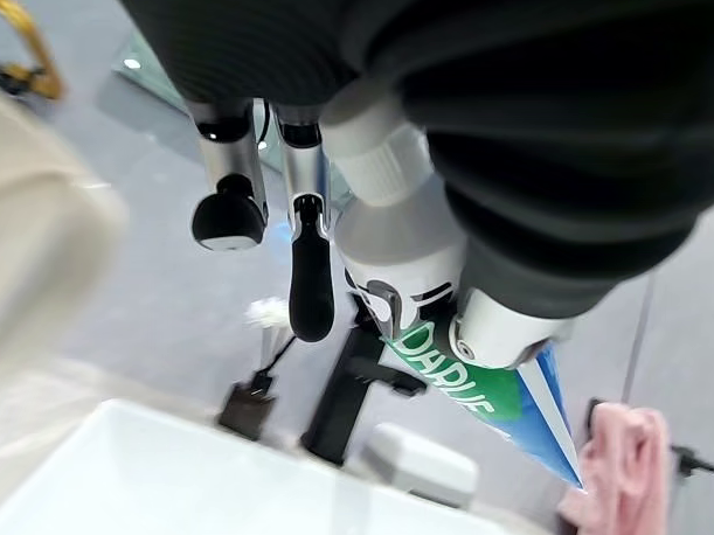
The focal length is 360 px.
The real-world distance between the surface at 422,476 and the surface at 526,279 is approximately 42.4 centimetres.
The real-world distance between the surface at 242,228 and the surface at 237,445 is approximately 28.0 centimetres.
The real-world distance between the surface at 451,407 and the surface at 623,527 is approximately 35.5 centimetres.
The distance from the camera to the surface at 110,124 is 41.9 centimetres.
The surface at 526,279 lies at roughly 8.5 centimetres from the camera.
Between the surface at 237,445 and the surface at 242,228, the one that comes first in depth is the surface at 242,228.
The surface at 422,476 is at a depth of 42.8 centimetres.
